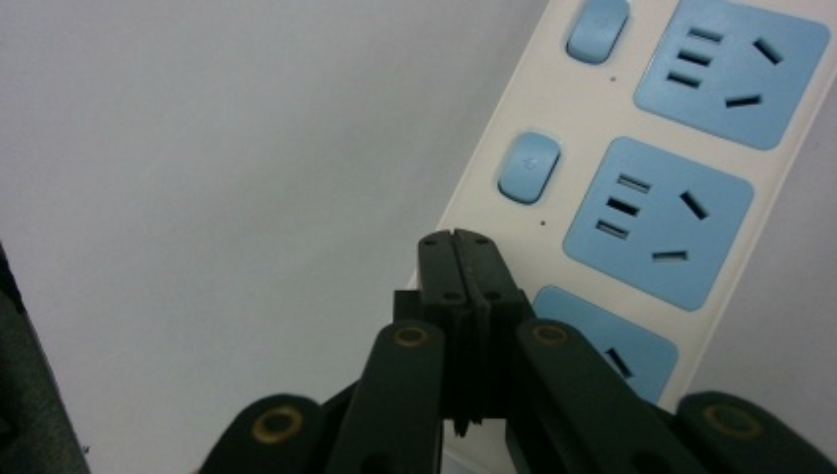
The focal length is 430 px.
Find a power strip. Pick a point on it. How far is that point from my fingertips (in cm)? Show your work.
Where the fingertips would meet: at (455, 265), depth ≈ 11.4 cm
Power strip: at (638, 149), depth ≈ 10.7 cm
Forward = object depth − fingertip depth = 10.7 − 11.4 = -0.7 cm
Right of the fingertips ≈ 4.6 cm
Down from the fingertips ≈ -3.0 cm
Total distance = √(forward² + right² + down²) = √((-0.7)² + 4.6² + (-3.0)²) = 5.5 cm
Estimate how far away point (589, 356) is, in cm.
6.6
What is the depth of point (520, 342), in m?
0.070
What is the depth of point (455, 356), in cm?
7.7
